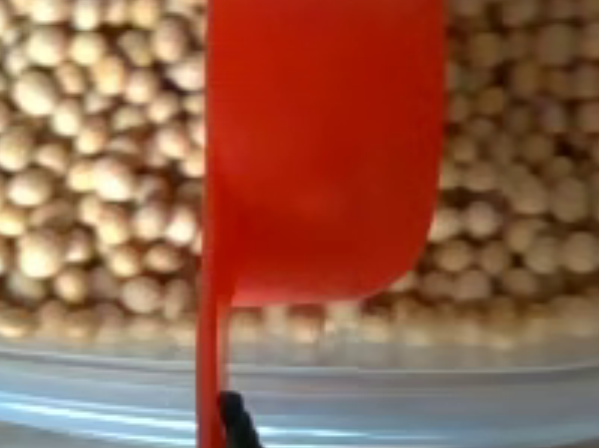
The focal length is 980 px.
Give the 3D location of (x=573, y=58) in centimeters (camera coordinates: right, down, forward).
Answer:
(4.4, -2.7, 16.7)

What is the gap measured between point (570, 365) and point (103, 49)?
90mm

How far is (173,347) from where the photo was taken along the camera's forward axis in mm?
156

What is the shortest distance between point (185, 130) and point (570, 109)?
0.210 feet

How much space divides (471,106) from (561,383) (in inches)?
1.96

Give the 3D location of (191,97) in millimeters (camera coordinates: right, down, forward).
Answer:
(-18, -21, 163)

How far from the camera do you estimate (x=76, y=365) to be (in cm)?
15.1

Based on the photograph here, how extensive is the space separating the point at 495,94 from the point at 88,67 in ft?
0.225

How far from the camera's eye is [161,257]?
0.161 metres

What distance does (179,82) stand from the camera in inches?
6.40

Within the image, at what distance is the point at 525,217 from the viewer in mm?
165

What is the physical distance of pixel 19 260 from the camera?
0.524ft

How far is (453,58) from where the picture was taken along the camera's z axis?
0.559 feet

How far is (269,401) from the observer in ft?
0.476

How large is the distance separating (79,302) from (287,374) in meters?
0.038

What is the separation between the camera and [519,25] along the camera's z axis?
0.168 metres

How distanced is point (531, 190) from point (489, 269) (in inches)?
0.57

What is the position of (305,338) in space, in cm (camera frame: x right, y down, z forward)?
(0.1, 1.8, 15.7)
